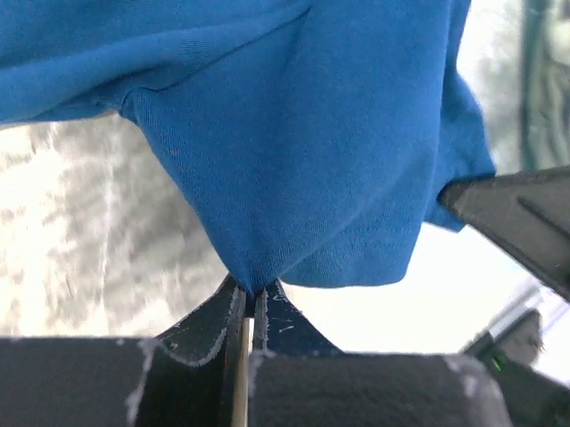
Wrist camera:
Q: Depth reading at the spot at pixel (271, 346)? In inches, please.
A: about 3.0 in
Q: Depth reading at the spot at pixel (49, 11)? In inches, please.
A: about 5.6 in
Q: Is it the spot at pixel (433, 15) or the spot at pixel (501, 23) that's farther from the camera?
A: the spot at pixel (501, 23)
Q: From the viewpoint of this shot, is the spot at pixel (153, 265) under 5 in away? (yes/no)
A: no
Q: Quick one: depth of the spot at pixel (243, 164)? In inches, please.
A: about 6.1 in
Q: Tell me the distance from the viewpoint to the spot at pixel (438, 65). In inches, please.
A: about 6.5 in
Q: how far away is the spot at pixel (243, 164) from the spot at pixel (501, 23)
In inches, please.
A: about 10.8 in
